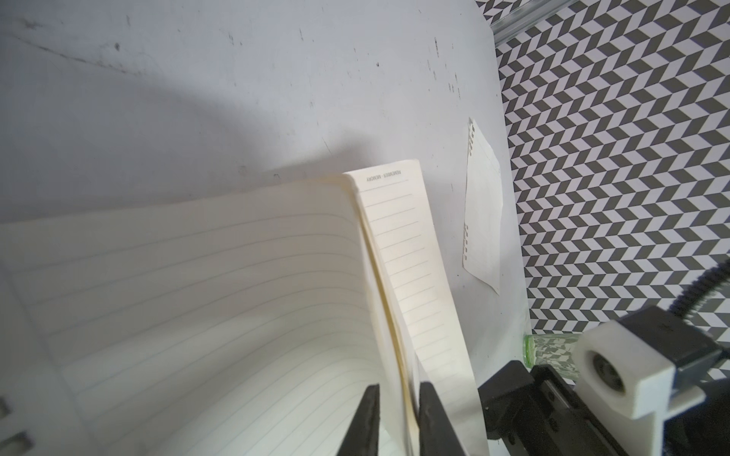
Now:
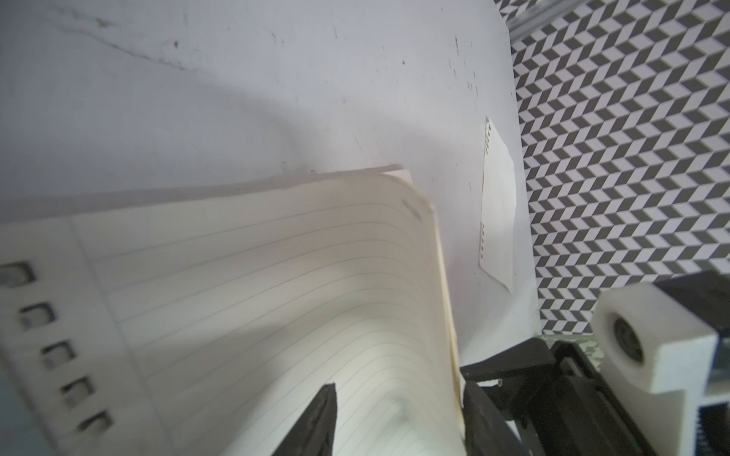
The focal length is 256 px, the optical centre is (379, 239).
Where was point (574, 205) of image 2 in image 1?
[561, 205]
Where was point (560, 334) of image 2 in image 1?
[551, 333]
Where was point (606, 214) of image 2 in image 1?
[592, 214]
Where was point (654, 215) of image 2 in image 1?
[639, 214]
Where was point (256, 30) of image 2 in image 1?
[211, 33]
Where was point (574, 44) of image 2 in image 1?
[558, 46]
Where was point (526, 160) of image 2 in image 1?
[514, 160]
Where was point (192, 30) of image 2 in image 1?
[136, 32]
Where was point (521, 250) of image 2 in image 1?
[508, 251]
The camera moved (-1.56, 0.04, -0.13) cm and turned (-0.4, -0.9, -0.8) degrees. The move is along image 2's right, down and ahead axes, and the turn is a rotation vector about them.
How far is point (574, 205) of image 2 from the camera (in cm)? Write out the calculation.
Same point in image 1: (561, 205)
Lens distortion: small
With the camera's turn undone = (561, 205) rotated by (0.4, 0.9, 0.8) degrees = (568, 205)
Parallax in x = 568 - 574 = -6 px, too small to triangulate
Depth ≈ 59.4 cm
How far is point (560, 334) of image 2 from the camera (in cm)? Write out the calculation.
Same point in image 1: (551, 333)
Lens distortion: small
With the camera's turn undone = (551, 333) rotated by (0.4, 0.9, 0.8) degrees = (555, 334)
Parallax in x = 555 - 560 = -5 px, too small to triangulate
Depth ≈ 65.0 cm
